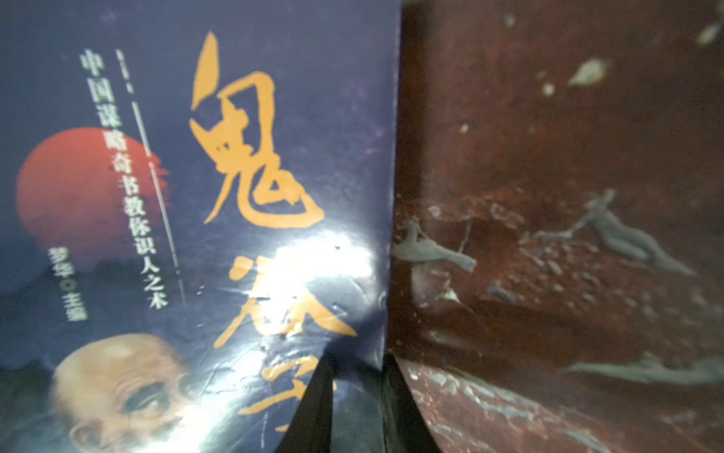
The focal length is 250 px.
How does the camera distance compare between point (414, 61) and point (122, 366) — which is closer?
point (414, 61)

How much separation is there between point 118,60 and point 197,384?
11.1 centimetres

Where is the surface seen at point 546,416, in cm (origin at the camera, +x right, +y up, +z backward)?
(6.1, -5.8, -8.1)

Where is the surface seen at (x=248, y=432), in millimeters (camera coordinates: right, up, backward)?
(-47, -86, -112)

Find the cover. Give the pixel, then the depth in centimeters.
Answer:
[235, 196], 8.2 centimeters

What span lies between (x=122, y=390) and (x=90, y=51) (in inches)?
4.54

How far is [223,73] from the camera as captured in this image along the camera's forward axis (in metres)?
0.07

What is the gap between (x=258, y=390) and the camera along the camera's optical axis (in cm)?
10.5

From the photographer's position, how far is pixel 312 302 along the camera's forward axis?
0.09 meters

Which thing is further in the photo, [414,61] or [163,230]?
[163,230]

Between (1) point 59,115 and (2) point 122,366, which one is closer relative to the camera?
(1) point 59,115

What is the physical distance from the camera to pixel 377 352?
0.09 metres

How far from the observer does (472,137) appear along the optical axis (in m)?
0.06

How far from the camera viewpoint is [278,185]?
7.9cm

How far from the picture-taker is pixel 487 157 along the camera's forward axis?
6.1cm

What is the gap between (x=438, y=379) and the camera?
96mm

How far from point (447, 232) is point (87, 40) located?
0.11 m

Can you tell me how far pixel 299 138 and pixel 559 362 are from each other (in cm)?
9.5
